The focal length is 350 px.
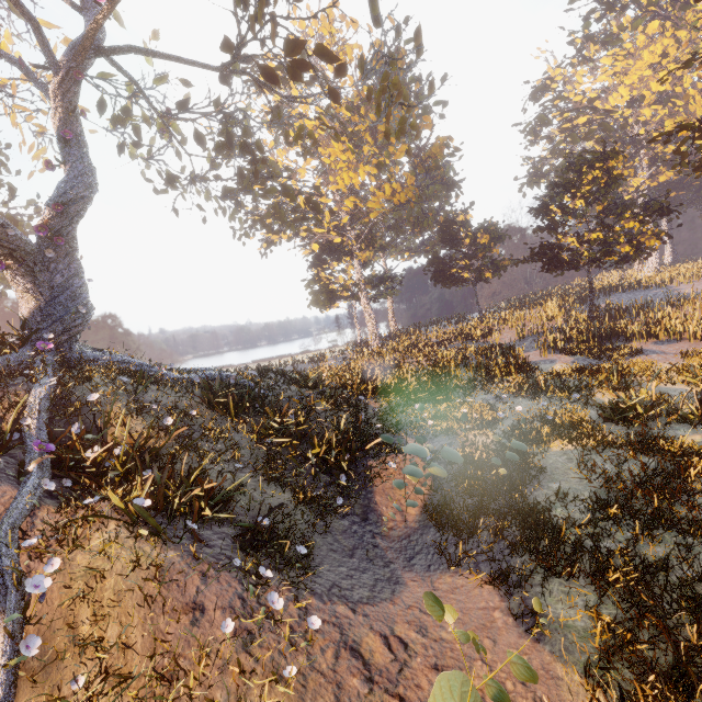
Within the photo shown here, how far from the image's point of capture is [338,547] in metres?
7.64

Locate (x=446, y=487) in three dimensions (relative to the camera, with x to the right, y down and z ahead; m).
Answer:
(2.63, 3.74, 9.61)

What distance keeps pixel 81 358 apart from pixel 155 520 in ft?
27.0

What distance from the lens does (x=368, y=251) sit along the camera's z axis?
3578cm

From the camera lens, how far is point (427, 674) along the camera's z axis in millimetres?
5109

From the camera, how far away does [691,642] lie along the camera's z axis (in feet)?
16.5

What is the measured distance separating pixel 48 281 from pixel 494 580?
49.1 feet

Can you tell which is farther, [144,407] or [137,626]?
[144,407]

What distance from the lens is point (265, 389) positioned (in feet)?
41.3

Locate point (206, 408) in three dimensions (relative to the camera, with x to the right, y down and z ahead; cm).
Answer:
(-415, 166, 1011)

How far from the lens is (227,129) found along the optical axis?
18.5 meters

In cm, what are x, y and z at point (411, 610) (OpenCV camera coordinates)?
(108, 460, 622)

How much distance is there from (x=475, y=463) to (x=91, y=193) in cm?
1556

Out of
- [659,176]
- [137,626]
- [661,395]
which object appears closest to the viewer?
[137,626]

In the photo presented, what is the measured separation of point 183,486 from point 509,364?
17543mm

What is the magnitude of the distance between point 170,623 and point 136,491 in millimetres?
2375

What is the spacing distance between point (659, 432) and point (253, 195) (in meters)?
29.6

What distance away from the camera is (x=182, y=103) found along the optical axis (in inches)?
699

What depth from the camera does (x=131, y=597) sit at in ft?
15.7

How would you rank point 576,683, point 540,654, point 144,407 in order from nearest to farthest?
point 576,683, point 540,654, point 144,407

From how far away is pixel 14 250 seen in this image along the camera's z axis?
10734 millimetres

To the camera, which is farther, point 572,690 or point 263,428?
point 263,428

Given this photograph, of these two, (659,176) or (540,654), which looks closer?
(540,654)
